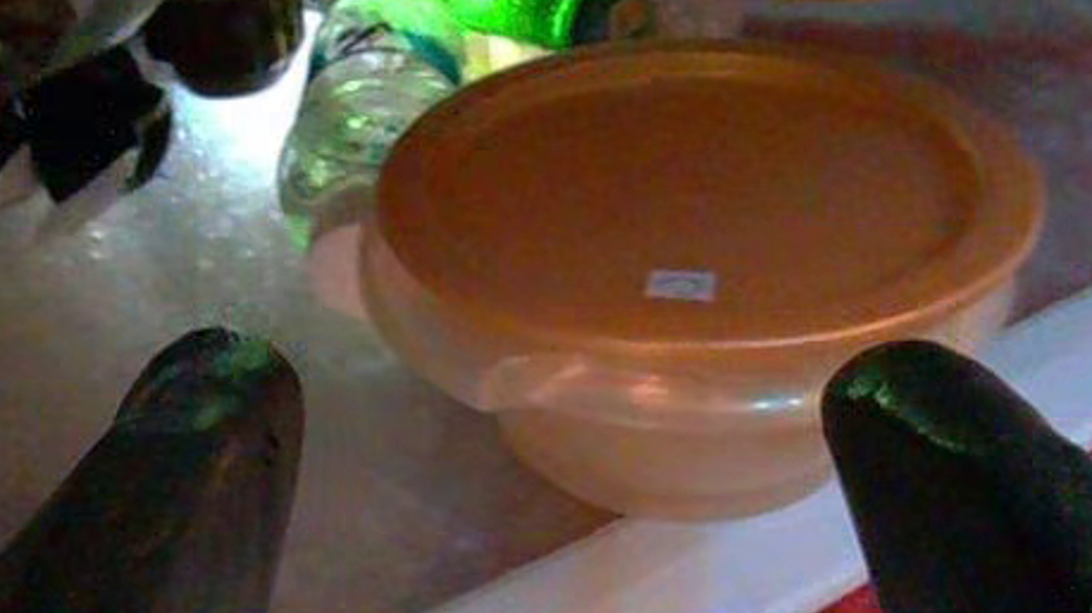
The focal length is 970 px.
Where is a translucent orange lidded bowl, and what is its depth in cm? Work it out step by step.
Position in the image: (690, 258)
Opposite edges: (361, 280), (1014, 280)
Size in the image = 1014 - 361 = 653 px
Actual size ≈ 11.9 cm
Depth = focal length * actual size / size in the image = 970 * 11.9 / 653 = 17.7 cm
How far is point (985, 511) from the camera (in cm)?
7.2
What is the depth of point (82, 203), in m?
0.28
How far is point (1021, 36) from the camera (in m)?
0.35
